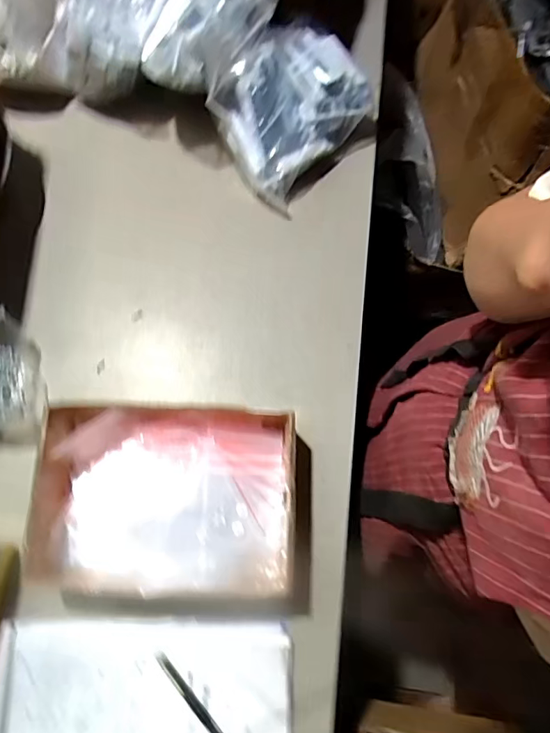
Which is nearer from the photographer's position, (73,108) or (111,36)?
(111,36)

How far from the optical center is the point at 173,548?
1.500 ft

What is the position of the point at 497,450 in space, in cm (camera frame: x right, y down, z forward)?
(14.0, 5.6, 30.0)

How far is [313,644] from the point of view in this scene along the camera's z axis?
1.524ft

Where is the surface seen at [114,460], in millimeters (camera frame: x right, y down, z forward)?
(-169, 102, 482)

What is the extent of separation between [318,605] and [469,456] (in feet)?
0.85

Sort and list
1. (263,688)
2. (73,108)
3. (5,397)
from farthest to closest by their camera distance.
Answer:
1. (73,108)
2. (5,397)
3. (263,688)

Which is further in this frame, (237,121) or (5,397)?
(237,121)

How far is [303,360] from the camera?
56.4 centimetres

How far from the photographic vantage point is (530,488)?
265 millimetres

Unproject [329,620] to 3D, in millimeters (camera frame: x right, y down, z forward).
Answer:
(56, 268, 469)

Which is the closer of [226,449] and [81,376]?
[226,449]

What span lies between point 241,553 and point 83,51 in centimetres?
59.0

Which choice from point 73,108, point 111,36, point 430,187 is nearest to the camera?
point 111,36

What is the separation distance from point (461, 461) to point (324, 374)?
0.24 m

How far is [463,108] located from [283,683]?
96.5 centimetres

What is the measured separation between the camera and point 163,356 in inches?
22.04

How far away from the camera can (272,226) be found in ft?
2.04

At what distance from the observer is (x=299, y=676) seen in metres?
0.45

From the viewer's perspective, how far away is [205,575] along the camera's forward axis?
0.45 meters

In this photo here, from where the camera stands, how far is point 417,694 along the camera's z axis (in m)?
0.98

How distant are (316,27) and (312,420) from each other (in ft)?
1.58

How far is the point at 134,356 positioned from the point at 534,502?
43.6 cm
